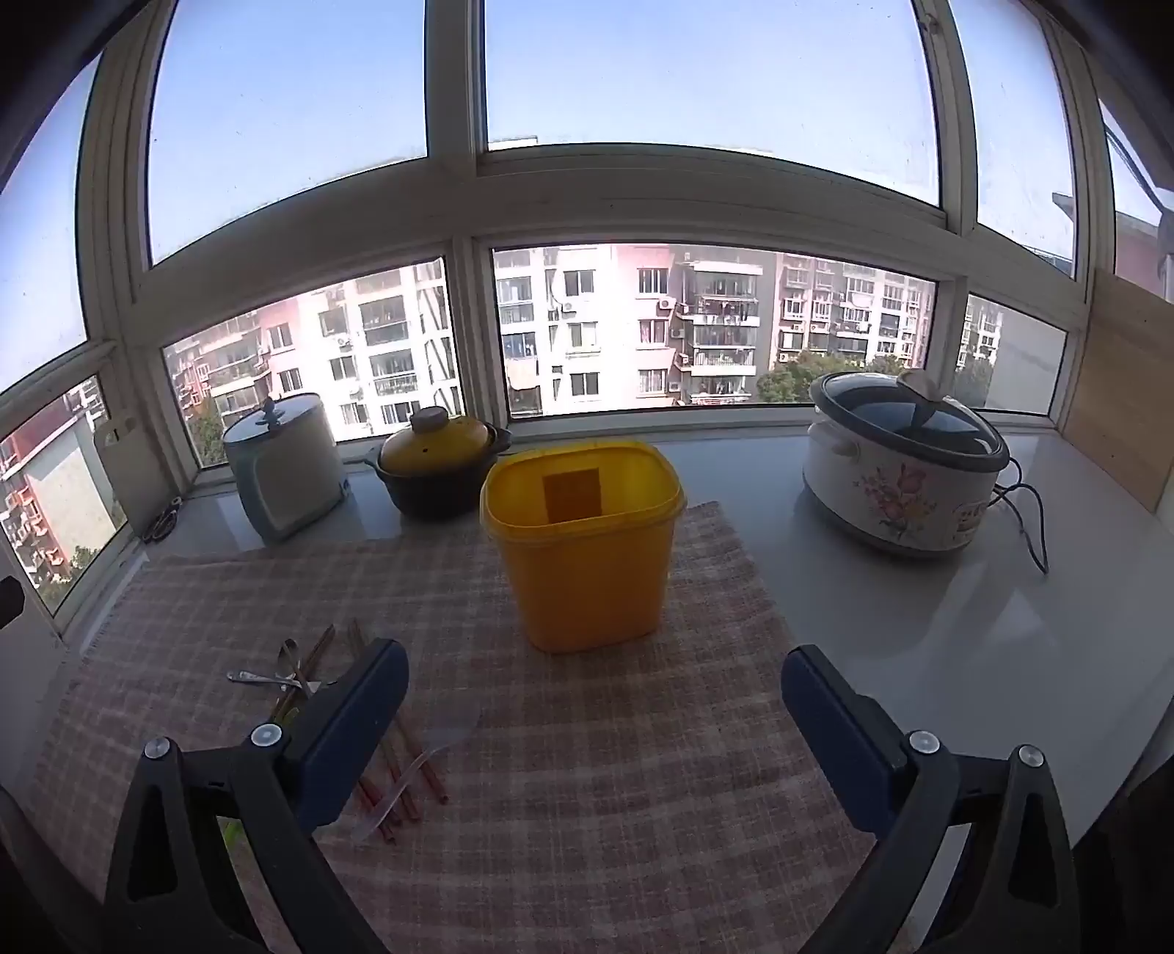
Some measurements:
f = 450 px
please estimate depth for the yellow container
I'd say 30.9 cm.
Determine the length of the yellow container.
Estimated 17.1 cm.
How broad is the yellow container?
Looks like 12.0 cm.
